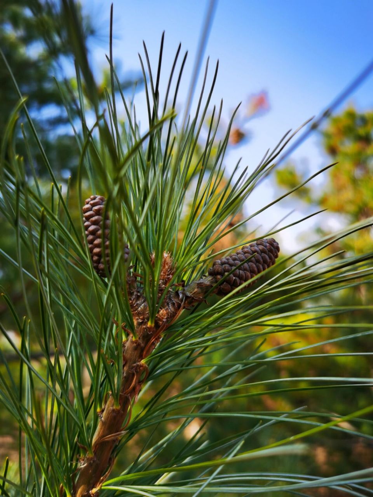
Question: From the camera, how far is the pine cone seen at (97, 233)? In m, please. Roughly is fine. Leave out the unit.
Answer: 0.22

